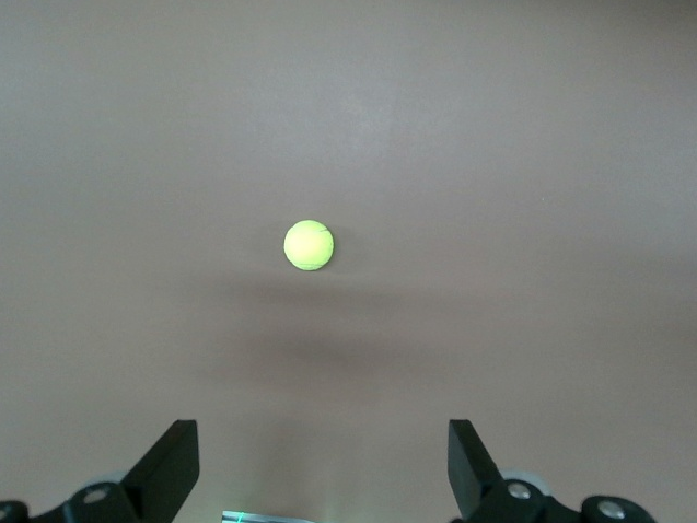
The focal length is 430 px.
Does the ball @ (x=306, y=245) fall at a range of less than 90 centimeters from the camera? Return a boolean. true
Please compute the straight-line distance between the spot at (x=207, y=281) and the ball @ (x=306, y=245). Answer in a sentence. Going straight from the spot at (x=207, y=281) to the ball @ (x=306, y=245) covers 17 centimeters.
depth of the spot at (x=23, y=252)
Answer in a sentence. The spot at (x=23, y=252) appears at a camera distance of 61 centimeters.
The spot at (x=574, y=471) is how far from the camera? Answer in a sentence. Seen from the camera, the spot at (x=574, y=471) lies at a depth of 66 centimeters.
The spot at (x=467, y=337) and the spot at (x=23, y=252): distance? Answer in a sentence. Between the spot at (x=467, y=337) and the spot at (x=23, y=252), the distance is 66 centimeters.
Are the camera and the spot at (x=336, y=274) separated by more than 20 centimeters? Return a boolean. true
What is the Euclidean distance between the spot at (x=574, y=471) and the spot at (x=248, y=391)? Answer in a sentence. From the spot at (x=574, y=471) to the spot at (x=248, y=391) it is 53 centimeters.
